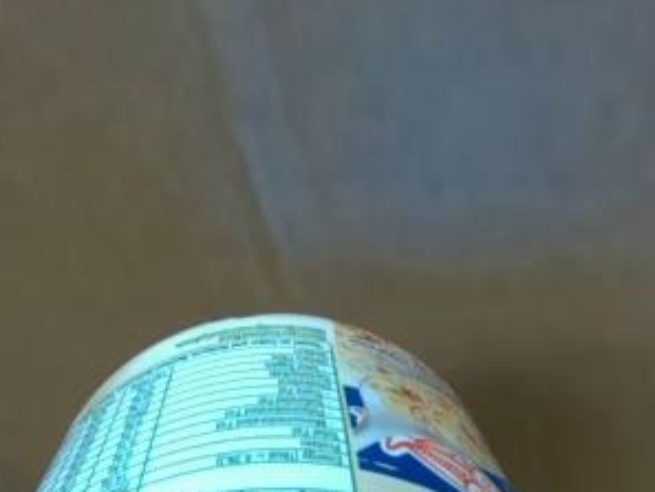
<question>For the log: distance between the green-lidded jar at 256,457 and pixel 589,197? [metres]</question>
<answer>Roughly 0.118 m in a straight line.</answer>
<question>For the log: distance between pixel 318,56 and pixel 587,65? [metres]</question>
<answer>Roughly 0.056 m in a straight line.</answer>
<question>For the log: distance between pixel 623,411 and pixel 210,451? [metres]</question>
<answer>Roughly 0.153 m in a straight line.</answer>
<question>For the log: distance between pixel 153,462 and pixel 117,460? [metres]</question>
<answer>Roughly 0.005 m in a straight line.</answer>
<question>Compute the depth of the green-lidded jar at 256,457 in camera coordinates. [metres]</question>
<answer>Somewhere near 0.070 m.</answer>
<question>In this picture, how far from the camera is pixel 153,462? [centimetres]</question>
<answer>Close to 7.3 cm.</answer>
